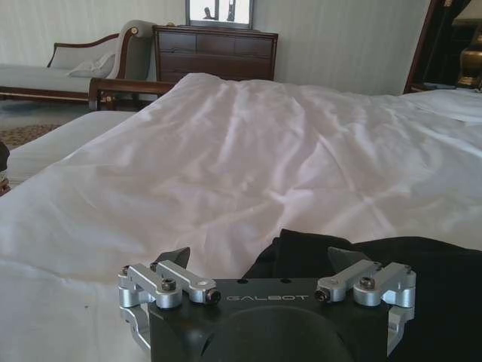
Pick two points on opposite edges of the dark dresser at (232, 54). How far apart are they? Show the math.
Real size ≈ 112.3 cm
Edge pixels: (156, 53), (275, 56)
Size in the image = √((275 − 156)² + (56 − 53)²) = 119 px
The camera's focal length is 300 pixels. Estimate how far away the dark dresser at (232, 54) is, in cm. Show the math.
Depth = focal length × real size / size in the image = 300 × 112.3 / 119 = 283.1 cm
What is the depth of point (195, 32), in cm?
271.3
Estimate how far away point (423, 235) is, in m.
0.349
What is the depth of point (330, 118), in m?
0.885
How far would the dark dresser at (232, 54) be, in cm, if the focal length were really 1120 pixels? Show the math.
Depth = focal length × real size / size in the image = 1120 × 112.3 / 119 = 1056.9 cm
